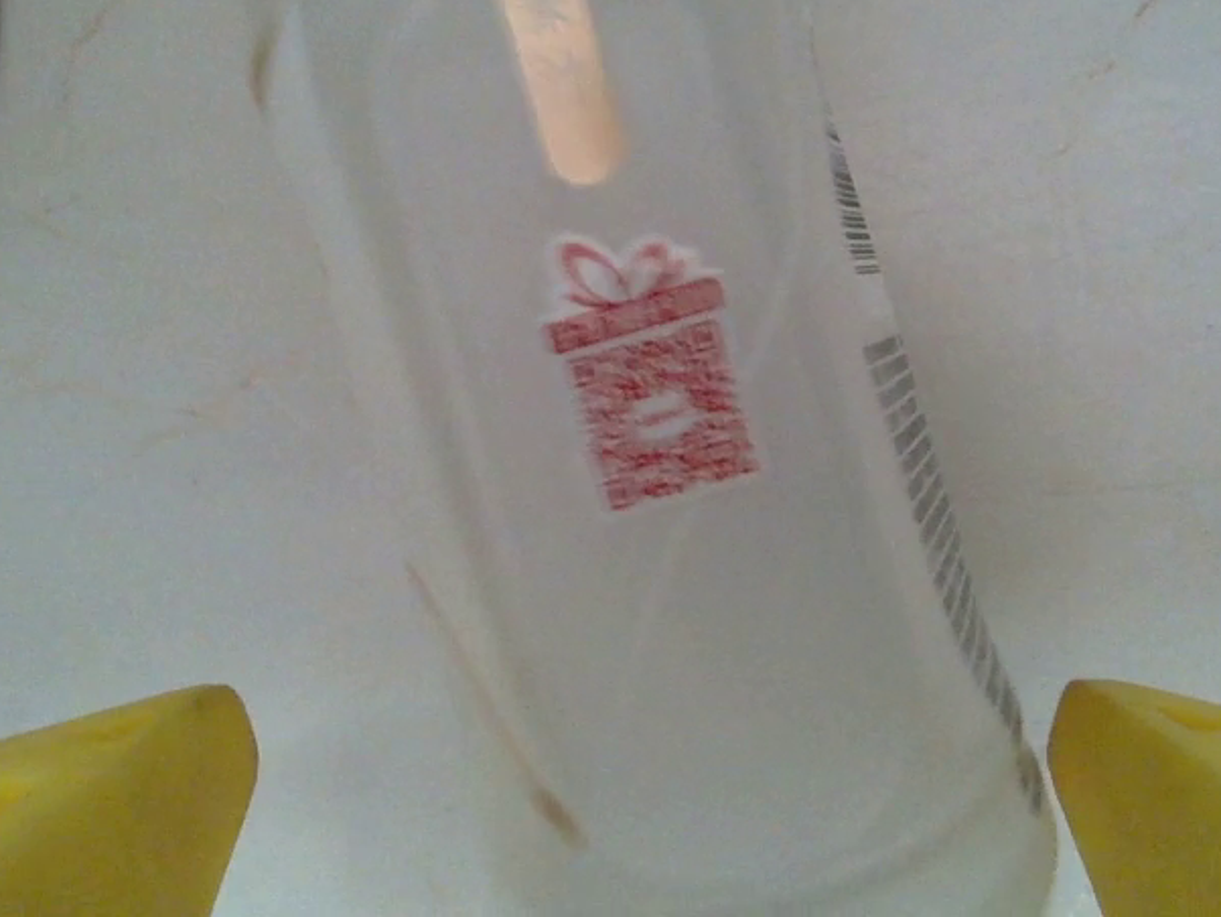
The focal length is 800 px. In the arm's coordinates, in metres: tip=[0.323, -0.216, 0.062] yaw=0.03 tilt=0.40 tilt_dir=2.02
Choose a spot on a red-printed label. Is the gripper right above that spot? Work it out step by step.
Red-printed label: at (637, 337)
Spot straight below the gripper: (683, 633)
Error right in the picture ~ -0.006 m
Error up in the picture ~ 0.046 m
Picture right, in the arm's axes = (cos(yaw), sin(yaw)) = (cos(0.03), sin(0.03)) = (1.000, 0.030)
Picture up, in the arm's axes = (-sin(yaw), cos(yaw)) = (-0.030, 1.000)
Move = error right * picture right + error up * picture up = -0.006 * (1.000, 0.030) + 0.046 * (-0.030, 1.000) = (-0.007, 0.046) m
Target = tip + move = (0.323, -0.216) + (-0.007, 0.046) = (0.316, -0.170) m
Distance to move = sqrt((-0.007)**2 + 0.046**2) = 0.047 m
Lined up (within 0.02 m)? 0.047 >= 0.02, so no
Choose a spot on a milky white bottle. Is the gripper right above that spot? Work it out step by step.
Milky white bottle: at (564, 155)
Spot straight below the gripper: (683, 633)
Error right in the picture ~ -0.018 m
Error up in the picture ~ 0.075 m
Picture right, in the arm's axes = (cos(yaw), sin(yaw)) = (cos(0.03), sin(0.03)) = (1.000, 0.030)
Picture up, in the arm's axes = (-sin(yaw), cos(yaw)) = (-0.030, 1.000)
Move = error right * picture right + error up * picture up = -0.018 * (1.000, 0.030) + 0.075 * (-0.030, 1.000) = (-0.020, 0.074) m
Target = tip + move = (0.323, -0.216) + (-0.020, 0.074) = (0.303, -0.142) m
Distance to move = sqrt((-0.020)**2 + 0.074**2) = 0.077 m
Lined up (within 0.02 m)? 0.077 >= 0.02, so no
